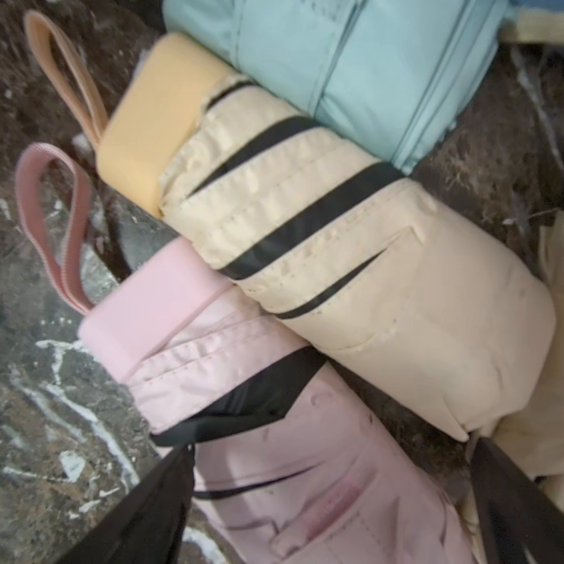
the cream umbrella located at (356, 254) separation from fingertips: 0.059 m.
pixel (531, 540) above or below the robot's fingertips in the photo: Below.
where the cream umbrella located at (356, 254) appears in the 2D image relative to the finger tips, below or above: Above.
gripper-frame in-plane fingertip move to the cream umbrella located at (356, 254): Right by 0.006 m; up by 0.053 m.
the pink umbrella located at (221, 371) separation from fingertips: 0.044 m.
